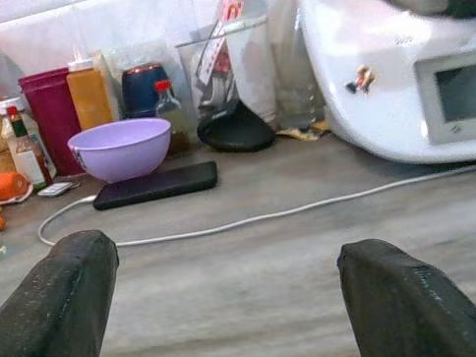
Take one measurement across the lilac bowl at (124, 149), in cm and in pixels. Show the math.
True size ≈ 12.0 cm
Endpoints: (79, 161), (170, 138)
Size in the image = sqrt((170 - 79)^2 + (161 - 138)^2) = 94 px
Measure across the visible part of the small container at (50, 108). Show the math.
True size ≈ 15.2 cm
Endpoints: (42, 73), (66, 174)
Size in the image = sqrt((66 - 42)^2 + (174 - 73)^2) = 104 px
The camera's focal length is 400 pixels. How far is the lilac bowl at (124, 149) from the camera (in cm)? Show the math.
Depth = focal length * true size / size in the image = 400 * 12.0 / 94 = 51.1 cm
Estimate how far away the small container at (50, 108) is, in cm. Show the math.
Depth = focal length * true size / size in the image = 400 * 15.2 / 104 = 58.5 cm
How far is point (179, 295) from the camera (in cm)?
27.8
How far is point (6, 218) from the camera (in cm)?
52.3
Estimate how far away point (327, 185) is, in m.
0.390
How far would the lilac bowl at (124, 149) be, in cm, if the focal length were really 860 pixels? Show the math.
Depth = focal length * true size / size in the image = 860 * 12.0 / 94 = 109.8 cm
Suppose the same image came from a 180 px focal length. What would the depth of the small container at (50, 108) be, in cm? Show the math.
Depth = focal length * true size / size in the image = 180 * 15.2 / 104 = 26.3 cm
